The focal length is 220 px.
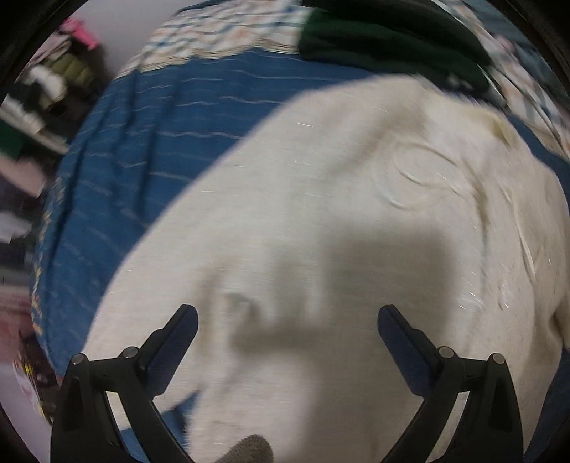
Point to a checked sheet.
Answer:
[214, 46]

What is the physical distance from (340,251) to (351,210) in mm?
41

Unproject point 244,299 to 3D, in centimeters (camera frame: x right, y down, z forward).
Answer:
(-3.7, 5.1, 18.6)

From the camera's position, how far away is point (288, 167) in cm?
20.9

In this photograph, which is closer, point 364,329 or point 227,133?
point 364,329

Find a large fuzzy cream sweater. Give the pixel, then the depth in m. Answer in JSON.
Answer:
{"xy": [321, 221], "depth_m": 0.202}

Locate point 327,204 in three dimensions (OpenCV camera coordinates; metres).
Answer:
(0.039, -0.036, 0.205)

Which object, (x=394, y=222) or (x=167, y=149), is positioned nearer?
(x=394, y=222)

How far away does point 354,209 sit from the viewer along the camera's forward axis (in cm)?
20.0

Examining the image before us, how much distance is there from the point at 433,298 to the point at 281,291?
142 millimetres

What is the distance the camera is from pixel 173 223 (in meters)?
0.224

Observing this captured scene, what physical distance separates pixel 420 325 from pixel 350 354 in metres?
0.070

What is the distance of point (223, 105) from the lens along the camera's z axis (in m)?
0.274

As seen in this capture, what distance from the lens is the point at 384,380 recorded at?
15.2 cm

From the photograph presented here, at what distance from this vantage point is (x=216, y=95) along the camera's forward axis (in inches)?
11.12

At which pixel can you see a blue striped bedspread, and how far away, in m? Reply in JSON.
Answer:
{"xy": [135, 150], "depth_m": 0.287}

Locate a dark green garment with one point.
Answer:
[388, 39]

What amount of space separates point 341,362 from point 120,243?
316 mm

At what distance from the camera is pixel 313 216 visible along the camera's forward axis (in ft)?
0.669

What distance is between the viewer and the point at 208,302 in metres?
0.188
